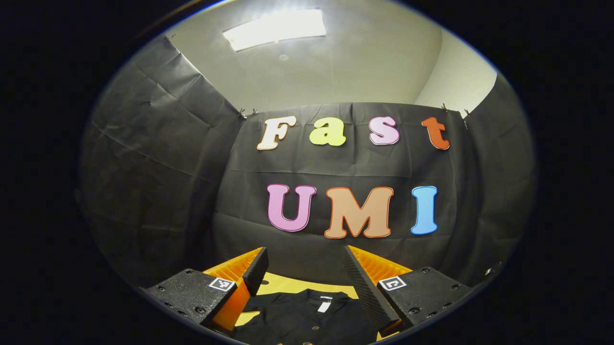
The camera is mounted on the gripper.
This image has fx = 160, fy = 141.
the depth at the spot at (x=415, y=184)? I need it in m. The depth is 0.620 m.
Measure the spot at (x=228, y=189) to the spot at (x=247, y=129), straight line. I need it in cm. Roughly 58.2 cm in a straight line.
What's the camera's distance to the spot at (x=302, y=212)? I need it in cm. Close to 75.5 cm.
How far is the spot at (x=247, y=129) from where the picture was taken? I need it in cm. 114.2 cm.
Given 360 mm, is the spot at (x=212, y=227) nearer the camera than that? No
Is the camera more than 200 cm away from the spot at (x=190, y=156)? No
